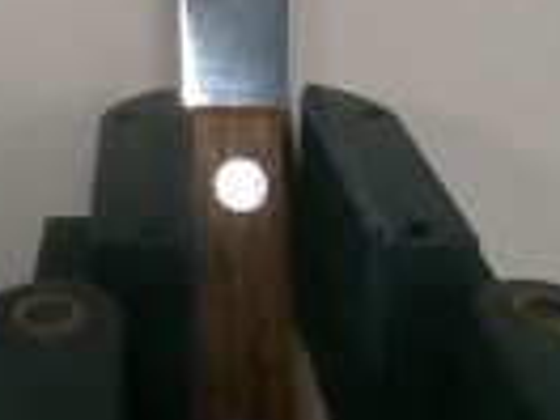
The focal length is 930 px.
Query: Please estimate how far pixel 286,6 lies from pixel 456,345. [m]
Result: Approximately 0.05m
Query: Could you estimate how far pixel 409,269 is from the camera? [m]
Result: Approximately 0.08m
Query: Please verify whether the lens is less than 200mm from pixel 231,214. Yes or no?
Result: Yes
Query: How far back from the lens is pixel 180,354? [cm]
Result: Approximately 8cm
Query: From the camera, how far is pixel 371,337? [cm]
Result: Approximately 8cm
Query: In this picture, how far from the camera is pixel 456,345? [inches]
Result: Approximately 3in
